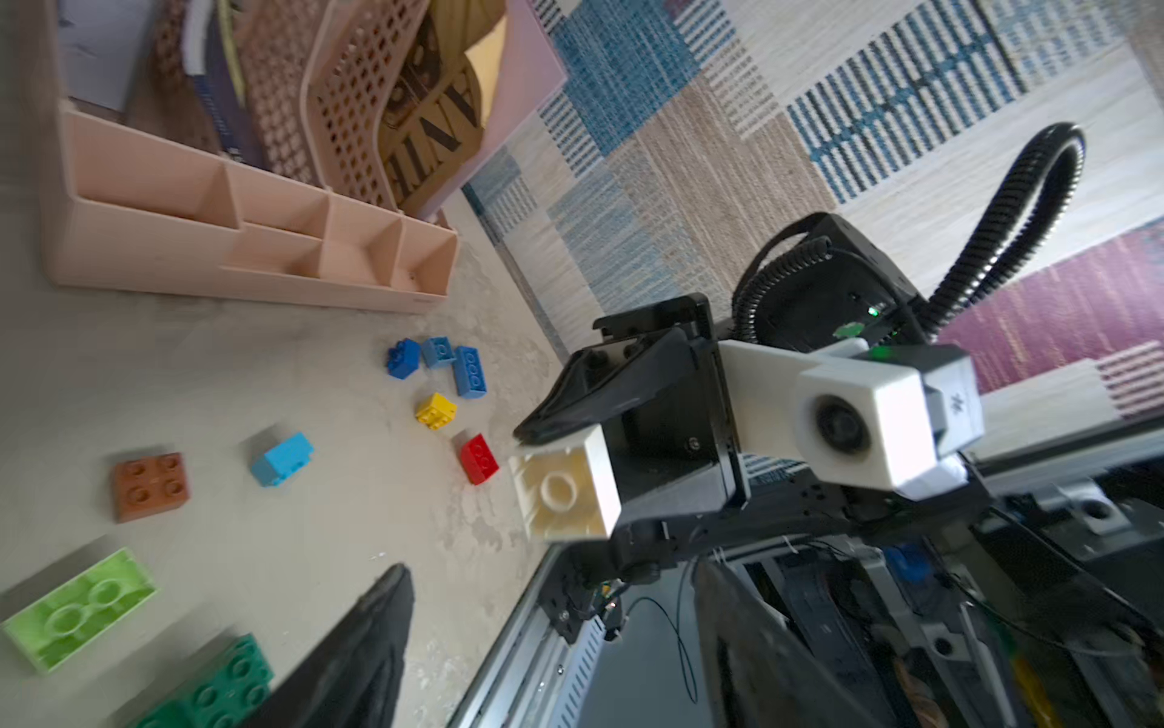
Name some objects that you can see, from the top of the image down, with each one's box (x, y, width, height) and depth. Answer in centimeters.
patchwork rug: [464, 0, 700, 402], 64.9 cm
blue toy brick: [421, 337, 34, 32], 50.1 cm
blue toy brick: [386, 338, 35, 42], 44.4 cm
blue toy brick: [453, 346, 34, 53], 52.0 cm
yellow toy brick: [416, 393, 41, 37], 45.1 cm
blue toy brick: [251, 433, 62, 54], 30.7 cm
red toy brick: [460, 434, 38, 51], 47.2 cm
brown toy brick: [113, 453, 77, 69], 25.1 cm
green toy brick: [133, 635, 139, 93], 24.0 cm

